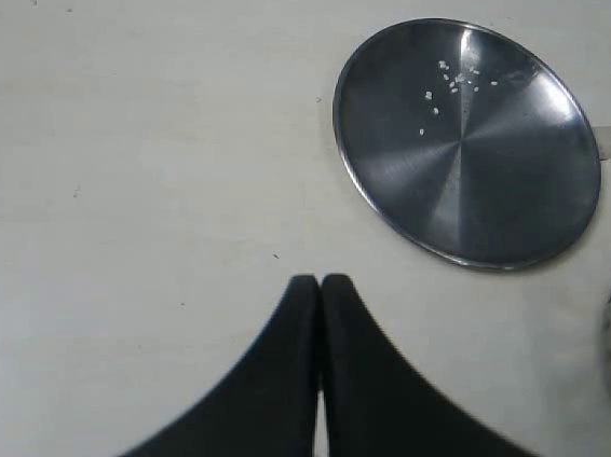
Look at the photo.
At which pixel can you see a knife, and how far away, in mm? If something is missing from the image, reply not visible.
not visible
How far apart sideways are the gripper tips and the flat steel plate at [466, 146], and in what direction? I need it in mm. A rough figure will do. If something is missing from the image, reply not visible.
Right by 109 mm.
